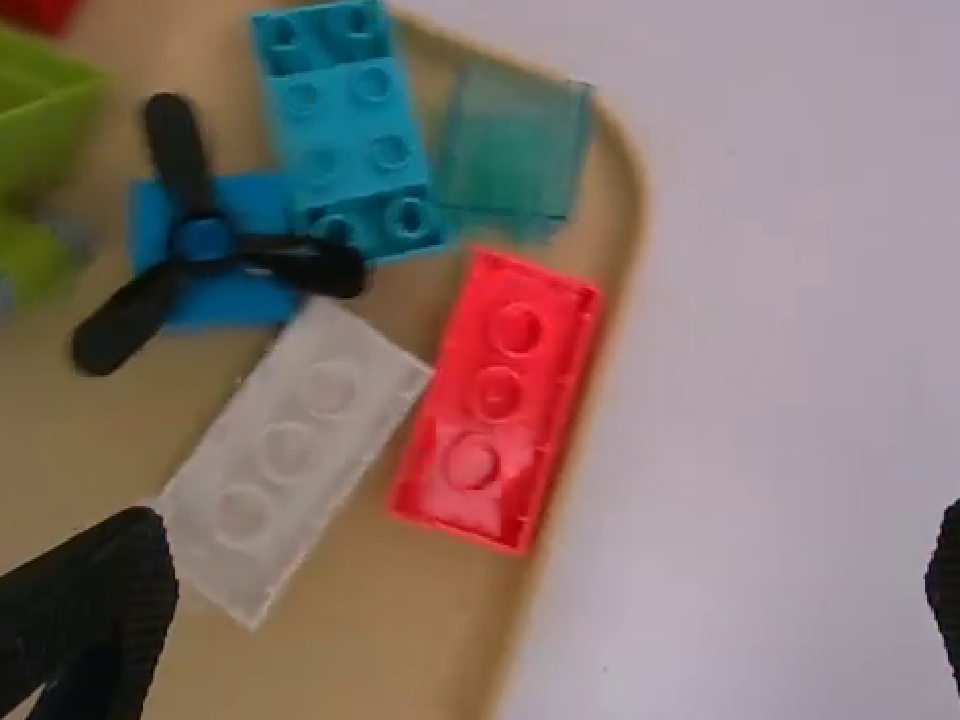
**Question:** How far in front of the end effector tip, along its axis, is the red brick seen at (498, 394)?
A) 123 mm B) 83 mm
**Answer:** B

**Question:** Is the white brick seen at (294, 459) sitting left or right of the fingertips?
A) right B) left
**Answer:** B

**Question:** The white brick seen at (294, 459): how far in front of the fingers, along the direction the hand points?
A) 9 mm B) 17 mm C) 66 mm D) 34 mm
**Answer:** C

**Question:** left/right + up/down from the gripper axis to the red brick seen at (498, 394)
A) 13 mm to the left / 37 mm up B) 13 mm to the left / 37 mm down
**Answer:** B

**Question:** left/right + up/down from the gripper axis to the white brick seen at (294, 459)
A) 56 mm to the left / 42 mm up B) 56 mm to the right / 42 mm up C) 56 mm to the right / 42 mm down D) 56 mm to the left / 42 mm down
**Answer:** D

